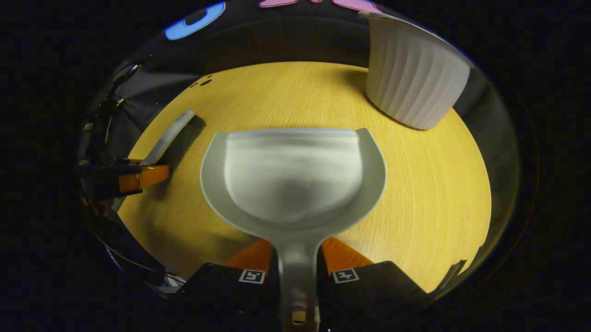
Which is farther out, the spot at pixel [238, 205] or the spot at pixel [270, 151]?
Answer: the spot at pixel [270, 151]
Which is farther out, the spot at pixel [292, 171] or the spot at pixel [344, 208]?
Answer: the spot at pixel [292, 171]
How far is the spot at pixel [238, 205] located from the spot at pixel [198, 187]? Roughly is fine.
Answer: 0.09 metres
